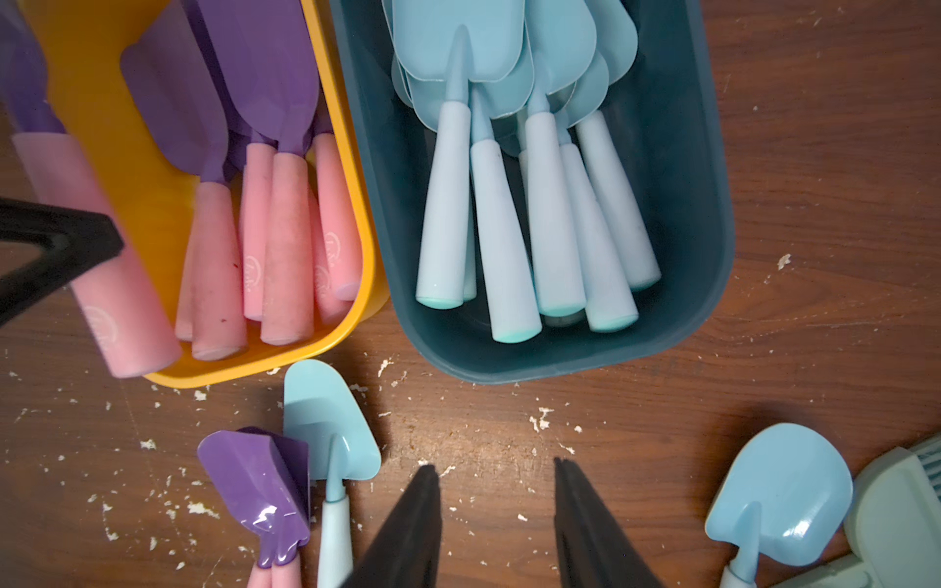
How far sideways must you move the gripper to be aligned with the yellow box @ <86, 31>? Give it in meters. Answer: 0.245m left.
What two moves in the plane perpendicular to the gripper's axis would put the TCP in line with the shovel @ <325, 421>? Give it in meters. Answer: 0.113m left, 0.099m down.
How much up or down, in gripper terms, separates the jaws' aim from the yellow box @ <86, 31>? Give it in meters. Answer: 0.133m up.
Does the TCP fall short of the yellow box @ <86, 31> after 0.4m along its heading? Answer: Nope.
